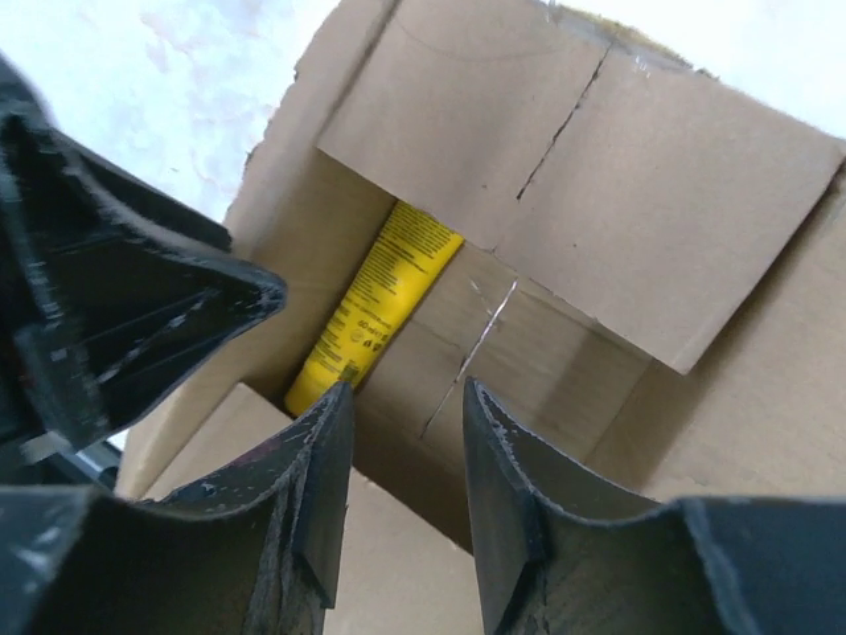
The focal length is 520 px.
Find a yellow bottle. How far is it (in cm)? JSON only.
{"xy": [413, 250], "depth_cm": 25.8}
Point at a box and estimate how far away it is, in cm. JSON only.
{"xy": [624, 195], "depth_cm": 16.7}
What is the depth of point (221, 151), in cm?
32.9
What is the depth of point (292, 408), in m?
0.27
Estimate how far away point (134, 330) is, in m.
0.15
